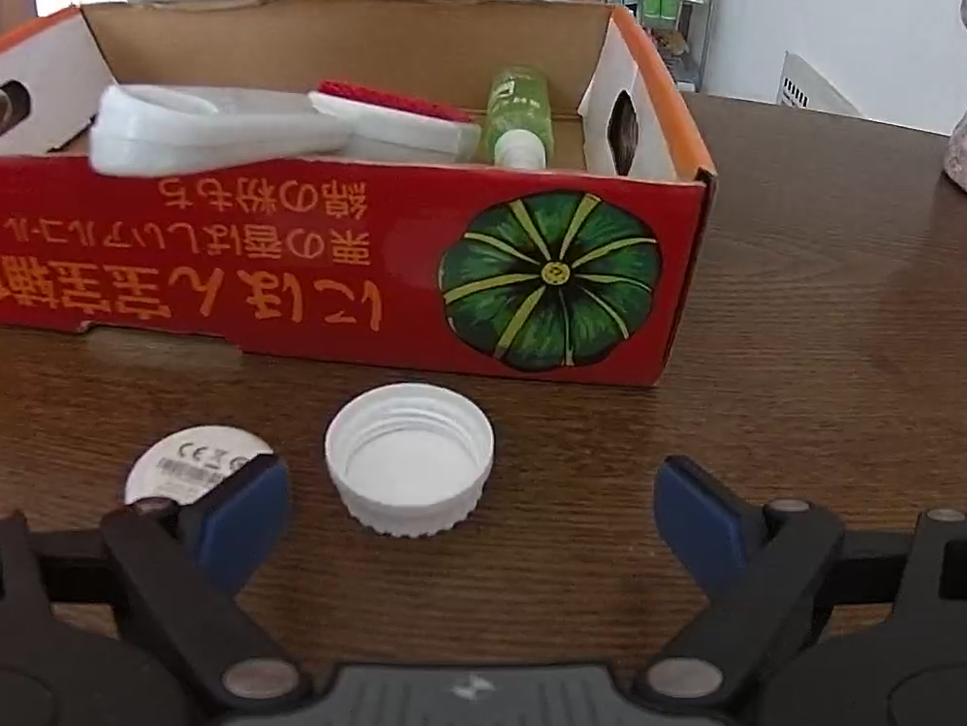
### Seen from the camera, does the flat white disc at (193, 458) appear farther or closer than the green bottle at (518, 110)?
Closer

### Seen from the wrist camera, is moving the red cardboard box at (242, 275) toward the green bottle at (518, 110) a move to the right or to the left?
Right

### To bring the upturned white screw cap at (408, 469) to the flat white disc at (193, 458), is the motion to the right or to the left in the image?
Left

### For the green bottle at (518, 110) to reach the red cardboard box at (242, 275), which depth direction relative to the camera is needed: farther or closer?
Closer

